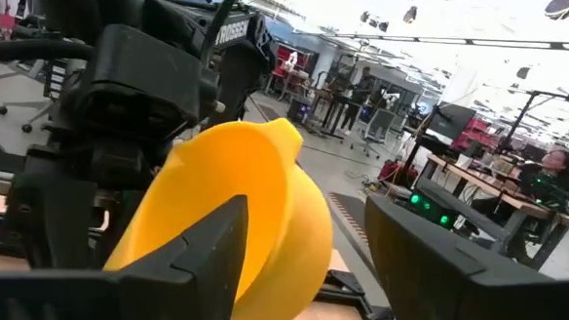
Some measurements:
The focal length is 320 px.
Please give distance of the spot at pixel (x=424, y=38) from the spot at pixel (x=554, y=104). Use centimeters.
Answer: 219.7
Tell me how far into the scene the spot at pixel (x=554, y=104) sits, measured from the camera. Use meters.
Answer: 3.848
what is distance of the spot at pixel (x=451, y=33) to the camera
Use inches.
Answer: 200.6
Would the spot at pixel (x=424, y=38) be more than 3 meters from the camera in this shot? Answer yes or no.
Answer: yes
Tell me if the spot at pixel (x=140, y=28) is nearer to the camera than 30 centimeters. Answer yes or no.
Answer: yes
